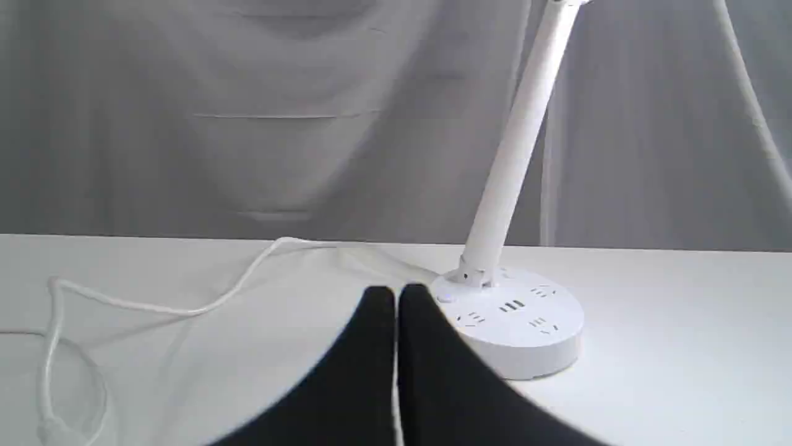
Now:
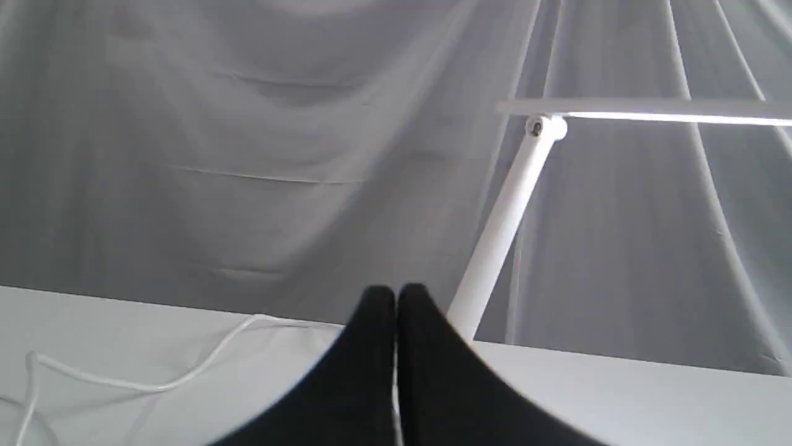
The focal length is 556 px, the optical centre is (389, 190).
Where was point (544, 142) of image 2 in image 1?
[569, 6]
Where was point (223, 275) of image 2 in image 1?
[251, 218]
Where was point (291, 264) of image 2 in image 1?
[316, 202]
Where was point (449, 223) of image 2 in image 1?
[472, 145]
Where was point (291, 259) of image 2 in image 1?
[316, 197]
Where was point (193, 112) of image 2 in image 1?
[200, 55]
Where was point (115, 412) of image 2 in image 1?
[151, 337]
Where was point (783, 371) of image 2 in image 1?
out of view
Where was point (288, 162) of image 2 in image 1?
[302, 98]
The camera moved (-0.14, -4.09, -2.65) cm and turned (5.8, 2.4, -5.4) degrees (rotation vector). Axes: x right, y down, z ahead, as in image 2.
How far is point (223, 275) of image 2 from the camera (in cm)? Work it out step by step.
Match in image 1: (251, 218)
Lens distortion: small
Without the rotation = (251, 218) rotated by (-5.8, -2.4, 5.4) degrees = (220, 261)
Shift in y = 261 − 275 = -14 px
Pixels from centre = 261 − 190 = 71 px
Depth = (focal length × move down − pixels from centre × move ahead) / shift = (556 × (-4.09) − 71 × (-2.65)) / (-14) = (-2274.04 − (-188.15)) / (-14) = -2085.89 / (-14) = 149.0 cm
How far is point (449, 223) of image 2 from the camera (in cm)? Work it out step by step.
Match in image 1: (472, 145)
Lens distortion: small
Without the rotation = (472, 145) rotated by (-5.8, -2.4, 5.4) degrees = (449, 208)
Shift in y = 208 − 223 = -15 px
Pixels from centre = 208 − 190 = 18 px
Depth = (focal length × move down − pixels from centre × move ahead) / shift = (556 × (-4.09) − 18 × (-2.65)) / (-15) = (-2274.04 − (-47.7)) / (-15) = -2226.34 / (-15) = 148.4 cm
